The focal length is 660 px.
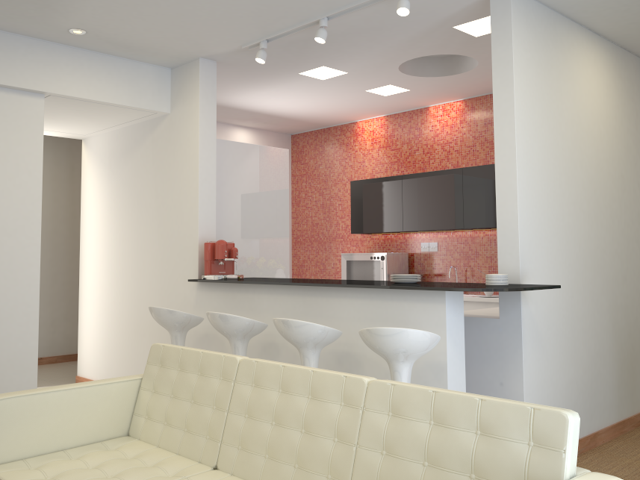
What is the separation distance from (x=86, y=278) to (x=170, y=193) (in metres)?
1.88

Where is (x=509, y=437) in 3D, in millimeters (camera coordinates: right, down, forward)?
(588, 613, 2108)

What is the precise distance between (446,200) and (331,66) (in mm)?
2065

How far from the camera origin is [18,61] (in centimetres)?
515

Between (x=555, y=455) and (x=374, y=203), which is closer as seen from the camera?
(x=555, y=455)

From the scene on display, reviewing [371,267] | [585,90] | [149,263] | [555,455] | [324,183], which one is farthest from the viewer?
[324,183]

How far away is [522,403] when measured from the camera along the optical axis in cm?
212

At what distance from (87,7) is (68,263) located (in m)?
5.16

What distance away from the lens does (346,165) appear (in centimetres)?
878

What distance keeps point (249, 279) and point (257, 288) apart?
0.37m

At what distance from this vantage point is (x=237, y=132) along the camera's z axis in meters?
8.85

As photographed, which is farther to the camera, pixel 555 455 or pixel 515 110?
pixel 515 110

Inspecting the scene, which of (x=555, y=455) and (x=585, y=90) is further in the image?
(x=585, y=90)

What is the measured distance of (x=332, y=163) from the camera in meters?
8.96

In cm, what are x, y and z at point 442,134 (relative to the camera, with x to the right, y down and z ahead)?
(143, -123, 772)

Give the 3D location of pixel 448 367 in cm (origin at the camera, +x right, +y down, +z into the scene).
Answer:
(76, 75, 398)

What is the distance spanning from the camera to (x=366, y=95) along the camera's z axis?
24.0ft

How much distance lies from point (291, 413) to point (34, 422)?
134 centimetres

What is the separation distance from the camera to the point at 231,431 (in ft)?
9.81

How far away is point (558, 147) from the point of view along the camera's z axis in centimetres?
479

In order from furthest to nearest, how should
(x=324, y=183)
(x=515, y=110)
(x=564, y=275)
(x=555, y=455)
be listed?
(x=324, y=183) → (x=564, y=275) → (x=515, y=110) → (x=555, y=455)

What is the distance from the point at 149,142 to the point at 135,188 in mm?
509

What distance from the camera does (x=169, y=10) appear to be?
4.70 m
